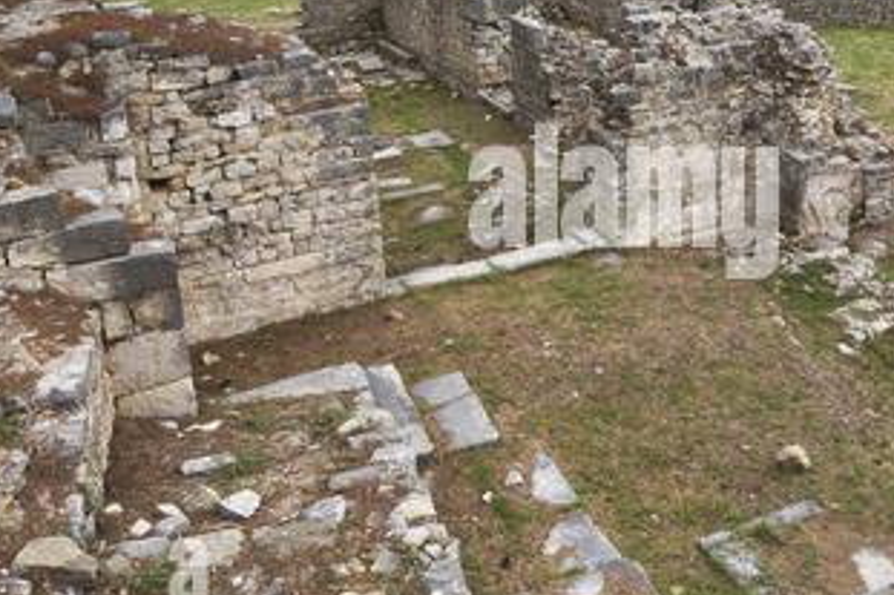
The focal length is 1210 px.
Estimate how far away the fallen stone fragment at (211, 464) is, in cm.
734.8
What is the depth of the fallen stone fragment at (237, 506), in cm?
684.8
